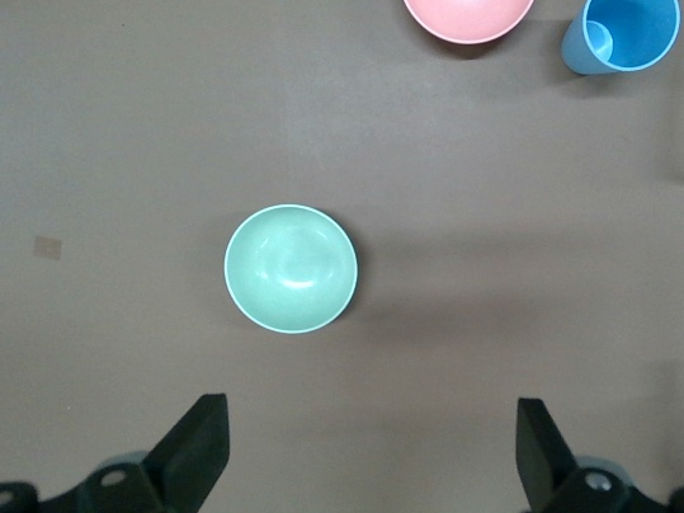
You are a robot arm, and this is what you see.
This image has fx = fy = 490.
Not the length, the width: how wide is the pale green bowl (centimeters)?
13.9 centimeters
So how far away from us is the pale green bowl in this picture (centimeters)?
54.9 centimeters
